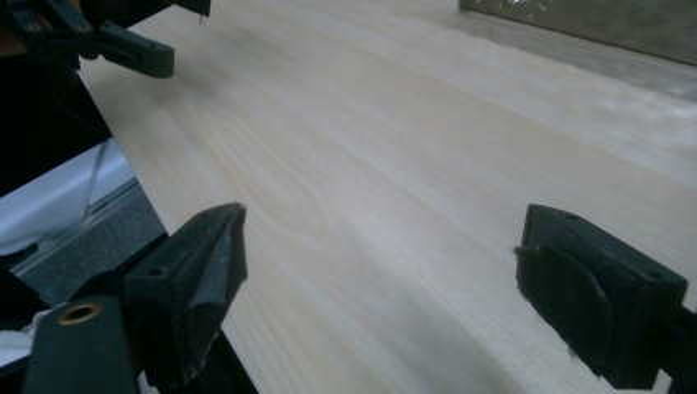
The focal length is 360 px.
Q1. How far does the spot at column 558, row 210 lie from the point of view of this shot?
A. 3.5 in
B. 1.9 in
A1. A

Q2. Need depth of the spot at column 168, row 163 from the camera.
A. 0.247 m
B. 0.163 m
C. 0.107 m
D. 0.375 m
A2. A

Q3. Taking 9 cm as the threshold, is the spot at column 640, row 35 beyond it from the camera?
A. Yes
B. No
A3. A

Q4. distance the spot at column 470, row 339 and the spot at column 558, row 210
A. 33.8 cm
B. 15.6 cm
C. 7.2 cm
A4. C

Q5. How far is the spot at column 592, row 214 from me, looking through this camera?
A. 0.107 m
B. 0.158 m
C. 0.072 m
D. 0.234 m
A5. B

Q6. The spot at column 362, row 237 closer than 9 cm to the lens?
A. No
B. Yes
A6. A

